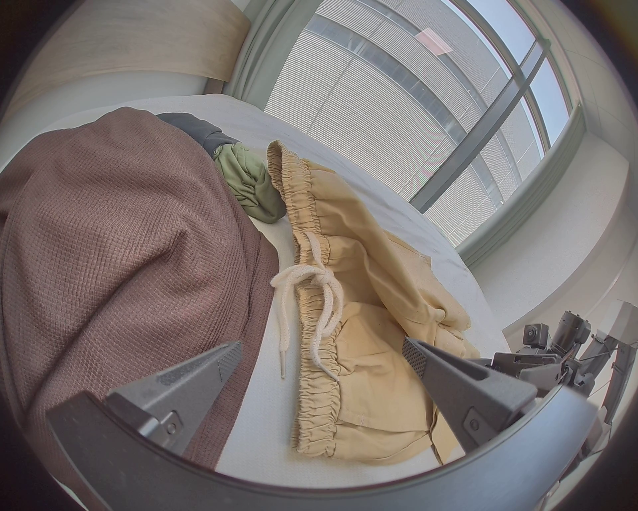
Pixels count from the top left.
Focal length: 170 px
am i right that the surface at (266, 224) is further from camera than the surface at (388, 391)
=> Yes
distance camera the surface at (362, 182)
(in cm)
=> 65.1 cm
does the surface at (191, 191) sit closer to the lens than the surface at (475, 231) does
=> Yes
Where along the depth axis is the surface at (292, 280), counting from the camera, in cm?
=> 14.6 cm
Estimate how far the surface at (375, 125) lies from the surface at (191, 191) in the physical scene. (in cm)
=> 127.8 cm
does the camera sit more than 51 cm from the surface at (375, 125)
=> Yes
